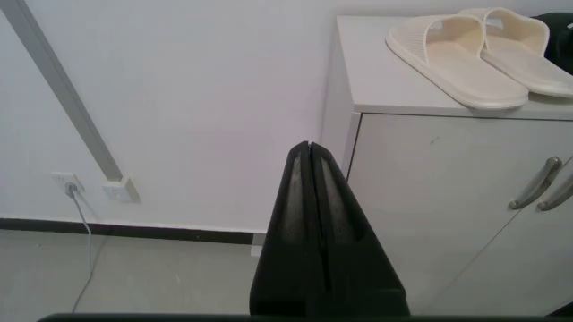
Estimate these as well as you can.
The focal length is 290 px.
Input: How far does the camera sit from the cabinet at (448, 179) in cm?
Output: 29.2 centimeters
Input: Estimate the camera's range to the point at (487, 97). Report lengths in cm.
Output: 22.5 centimeters
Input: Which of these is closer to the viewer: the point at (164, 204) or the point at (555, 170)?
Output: The point at (555, 170)
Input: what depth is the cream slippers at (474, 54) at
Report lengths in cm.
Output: 27.6 centimeters
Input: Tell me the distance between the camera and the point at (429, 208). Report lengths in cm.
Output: 32.6 centimeters
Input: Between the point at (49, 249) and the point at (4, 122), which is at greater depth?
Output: The point at (49, 249)
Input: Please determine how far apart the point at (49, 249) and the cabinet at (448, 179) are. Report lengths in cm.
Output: 97.2 centimeters
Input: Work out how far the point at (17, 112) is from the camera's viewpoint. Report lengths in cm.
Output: 54.8 centimeters
